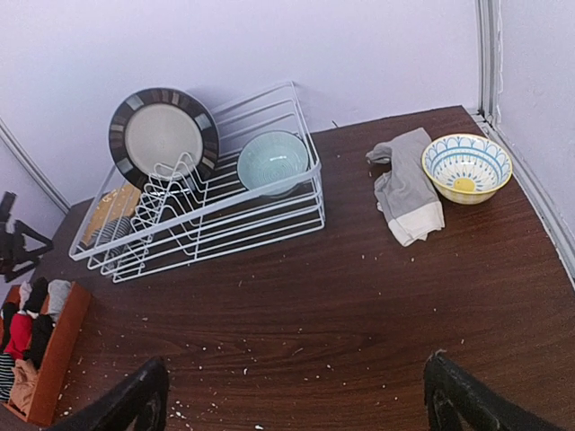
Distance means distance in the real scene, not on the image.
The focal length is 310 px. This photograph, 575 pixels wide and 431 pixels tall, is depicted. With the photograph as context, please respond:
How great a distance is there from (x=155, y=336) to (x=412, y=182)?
1.344 ft

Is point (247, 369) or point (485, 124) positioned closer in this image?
point (247, 369)

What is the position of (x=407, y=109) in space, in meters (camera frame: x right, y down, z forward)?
(0.231, -0.207, 0.555)

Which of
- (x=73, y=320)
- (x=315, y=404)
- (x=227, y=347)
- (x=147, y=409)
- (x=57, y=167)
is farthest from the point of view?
(x=57, y=167)

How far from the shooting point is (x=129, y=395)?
0.217ft

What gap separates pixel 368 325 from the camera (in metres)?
0.31

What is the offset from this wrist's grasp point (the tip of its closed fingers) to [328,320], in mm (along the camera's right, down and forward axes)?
(40, 65, 236)

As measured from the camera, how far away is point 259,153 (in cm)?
47.8

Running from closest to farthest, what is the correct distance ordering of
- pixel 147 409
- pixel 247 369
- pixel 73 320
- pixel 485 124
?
pixel 147 409 < pixel 247 369 < pixel 73 320 < pixel 485 124

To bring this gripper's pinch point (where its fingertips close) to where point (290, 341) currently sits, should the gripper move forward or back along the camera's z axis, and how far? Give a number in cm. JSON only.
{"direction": "forward", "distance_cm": 23.1}

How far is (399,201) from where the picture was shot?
0.37 meters

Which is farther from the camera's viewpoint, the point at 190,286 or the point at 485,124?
the point at 485,124

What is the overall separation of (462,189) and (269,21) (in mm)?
418

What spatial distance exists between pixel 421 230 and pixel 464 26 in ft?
1.33

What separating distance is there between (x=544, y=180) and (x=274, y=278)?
458 millimetres

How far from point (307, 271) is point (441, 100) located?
0.44 metres

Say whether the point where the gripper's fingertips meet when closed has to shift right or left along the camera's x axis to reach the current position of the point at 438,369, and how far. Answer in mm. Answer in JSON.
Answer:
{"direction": "right", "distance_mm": 46}

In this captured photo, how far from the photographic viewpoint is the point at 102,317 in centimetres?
43.5

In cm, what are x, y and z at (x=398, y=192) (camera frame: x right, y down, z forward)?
(13.8, -2.7, 37.8)

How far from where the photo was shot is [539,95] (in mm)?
340

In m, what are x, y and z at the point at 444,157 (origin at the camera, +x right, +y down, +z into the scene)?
(0.218, -0.080, 0.394)

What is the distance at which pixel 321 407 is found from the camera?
261 mm

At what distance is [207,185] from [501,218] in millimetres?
498

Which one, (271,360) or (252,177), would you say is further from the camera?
(252,177)

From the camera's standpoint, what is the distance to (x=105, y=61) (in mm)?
506

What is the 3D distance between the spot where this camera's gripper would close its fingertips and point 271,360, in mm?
248

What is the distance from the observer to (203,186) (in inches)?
22.61
